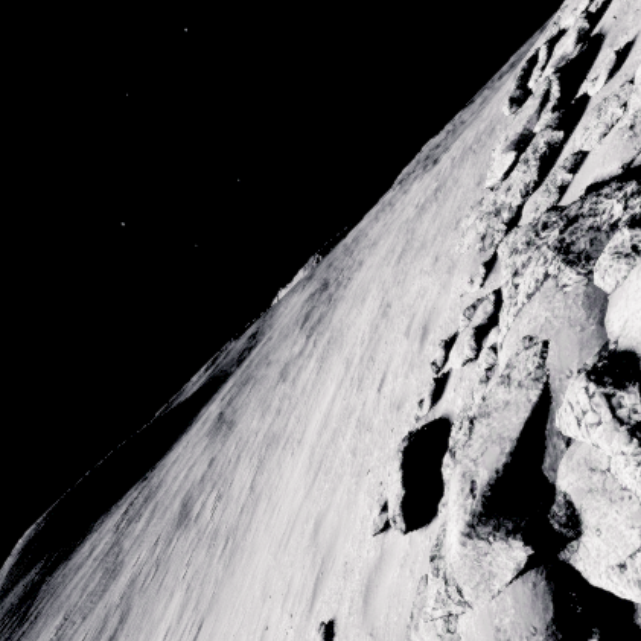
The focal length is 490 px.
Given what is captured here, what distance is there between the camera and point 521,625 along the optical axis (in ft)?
8.15

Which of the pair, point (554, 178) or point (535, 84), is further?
point (535, 84)

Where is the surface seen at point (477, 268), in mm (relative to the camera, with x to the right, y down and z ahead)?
(2261, -771, 6877)

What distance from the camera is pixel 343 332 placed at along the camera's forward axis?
23.7 meters

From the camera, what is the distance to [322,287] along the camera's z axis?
58.2 meters

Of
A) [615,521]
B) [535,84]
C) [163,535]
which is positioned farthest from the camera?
[163,535]

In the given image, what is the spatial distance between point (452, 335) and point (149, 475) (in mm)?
74388

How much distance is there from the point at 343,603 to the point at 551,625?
438 cm

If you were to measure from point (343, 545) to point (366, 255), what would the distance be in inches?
1351

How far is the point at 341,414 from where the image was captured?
43.3 ft

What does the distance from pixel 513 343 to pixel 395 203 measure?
54.8 meters

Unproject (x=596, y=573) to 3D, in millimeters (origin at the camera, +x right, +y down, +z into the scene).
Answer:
(1254, 1131, 2279)

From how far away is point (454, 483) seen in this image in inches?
132

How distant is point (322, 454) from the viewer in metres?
13.0

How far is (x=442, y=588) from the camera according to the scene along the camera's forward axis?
10.1 feet

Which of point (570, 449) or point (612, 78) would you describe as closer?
point (570, 449)

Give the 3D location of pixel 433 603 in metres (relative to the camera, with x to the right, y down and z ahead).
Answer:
(0.71, 1.75, 3.19)

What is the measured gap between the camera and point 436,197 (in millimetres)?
20760

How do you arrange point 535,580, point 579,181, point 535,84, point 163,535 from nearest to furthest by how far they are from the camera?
1. point 535,580
2. point 579,181
3. point 535,84
4. point 163,535

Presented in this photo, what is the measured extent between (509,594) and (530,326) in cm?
171

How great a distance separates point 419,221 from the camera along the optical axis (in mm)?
21425

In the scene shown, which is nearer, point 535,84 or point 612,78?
point 612,78

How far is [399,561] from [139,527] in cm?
4858
